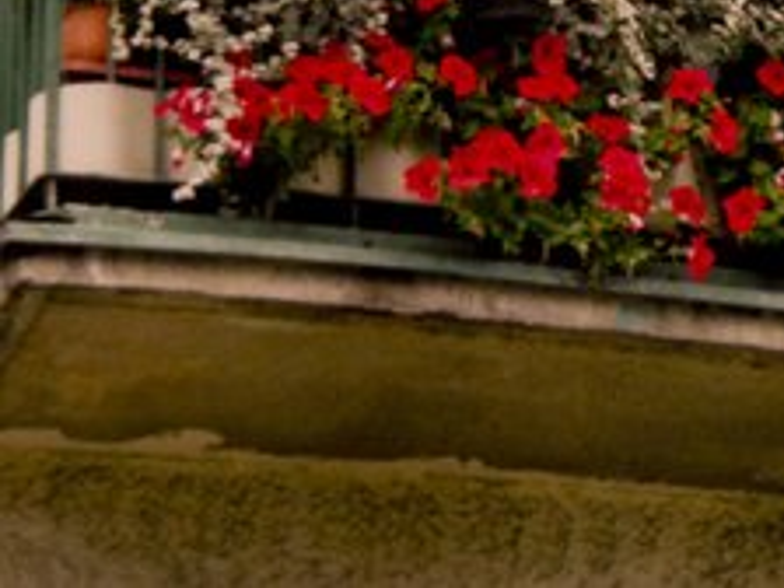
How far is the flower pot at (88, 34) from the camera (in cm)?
1000.0
